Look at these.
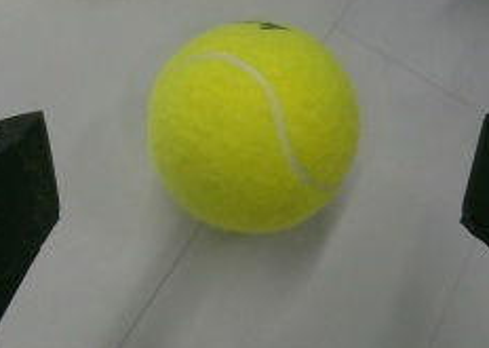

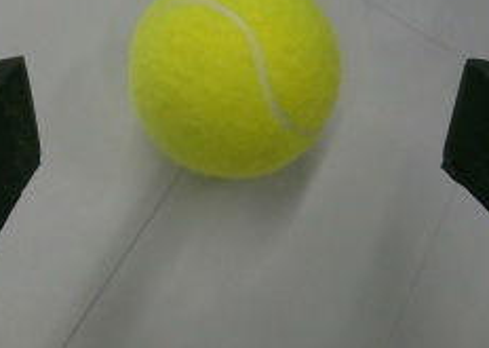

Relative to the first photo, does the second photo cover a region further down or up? Down
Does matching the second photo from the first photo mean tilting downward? Yes
